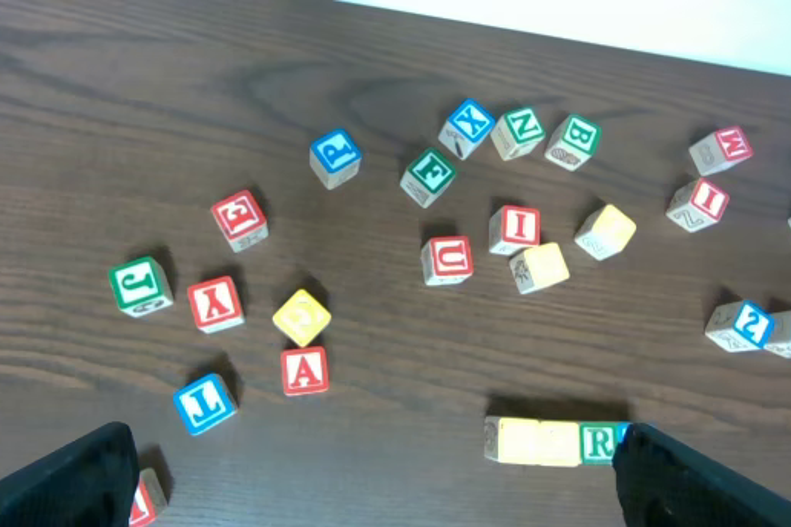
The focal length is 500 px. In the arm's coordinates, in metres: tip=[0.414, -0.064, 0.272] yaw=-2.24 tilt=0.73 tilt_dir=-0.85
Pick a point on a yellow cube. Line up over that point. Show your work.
Yellow cube: pixel (302, 316)
Where the gripper would land: (309, 420)
Error right in the picture: about -0.008 m
Error up in the picture: about 0.070 m
Picture right, in the arm's axes = (cos(yaw), sin(yaw)) = (cos(-2.24), sin(-2.24)) = (-0.620, -0.784)
Picture up, in the arm's axes = (-sin(yaw), cos(yaw)) = (0.784, -0.620)
Move = error right * picture right + error up * picture up = -0.008 * (-0.620, -0.784) + 0.070 * (0.784, -0.620) = (0.060, -0.037) m
Target = tip + move = (0.414, -0.064) + (0.060, -0.037) = (0.474, -0.101) m
Distance to move = sqrt(0.060^2 + (-0.037)^2) = 0.070 m
Lined up already (within 0.02 m)? 0.070 >= 0.02, so no
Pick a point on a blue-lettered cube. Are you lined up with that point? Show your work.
Blue-lettered cube: pixel (333, 160)
Where the gripper would land: (309, 420)
Error right in the picture: about 0.009 m
Error up in the picture: about 0.189 m
Picture right, in the arm's axes = (cos(yaw), sin(yaw)) = (cos(-2.24), sin(-2.24)) = (-0.620, -0.784)
Picture up, in the arm's axes = (-sin(yaw), cos(yaw)) = (0.784, -0.620)
Move = error right * picture right + error up * picture up = 0.009 * (-0.620, -0.784) + 0.189 * (0.784, -0.620) = (0.143, -0.124) m
Target = tip + move = (0.414, -0.064) + (0.143, -0.124) = (0.557, -0.188) m
Distance to move = sqrt(0.143^2 + (-0.124)^2) = 0.189 m
Lined up (within 0.02 m)? 0.189 >= 0.02, so no
